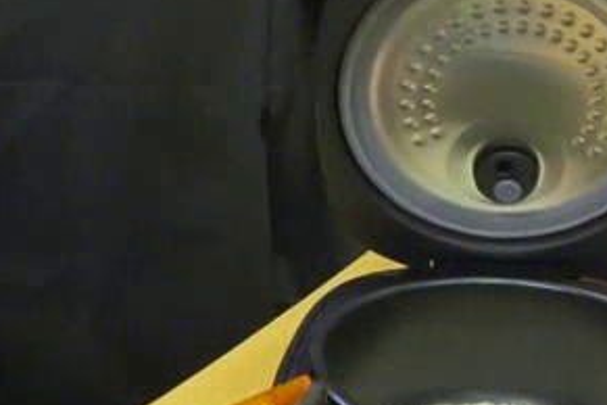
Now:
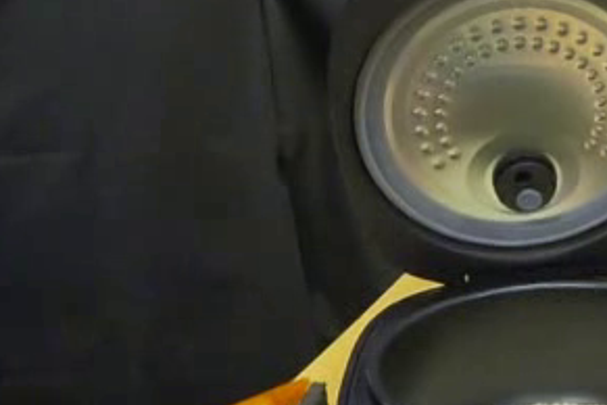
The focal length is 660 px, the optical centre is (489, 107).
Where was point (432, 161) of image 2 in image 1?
[413, 138]
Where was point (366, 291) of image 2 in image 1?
[328, 263]
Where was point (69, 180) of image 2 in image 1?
[46, 115]
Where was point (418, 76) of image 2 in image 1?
[411, 47]
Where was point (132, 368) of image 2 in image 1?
[80, 313]
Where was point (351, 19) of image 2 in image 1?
out of view
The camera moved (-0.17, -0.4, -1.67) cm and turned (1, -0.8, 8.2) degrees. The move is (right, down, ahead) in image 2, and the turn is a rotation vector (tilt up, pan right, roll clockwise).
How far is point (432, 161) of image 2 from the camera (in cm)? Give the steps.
In image 1: (413, 138)
Lens distortion: too large to triangulate
Estimated depth ≈ 39.1 cm
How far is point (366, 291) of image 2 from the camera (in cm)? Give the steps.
In image 1: (328, 263)
Lens distortion: too large to triangulate
Estimated depth ≈ 93.7 cm
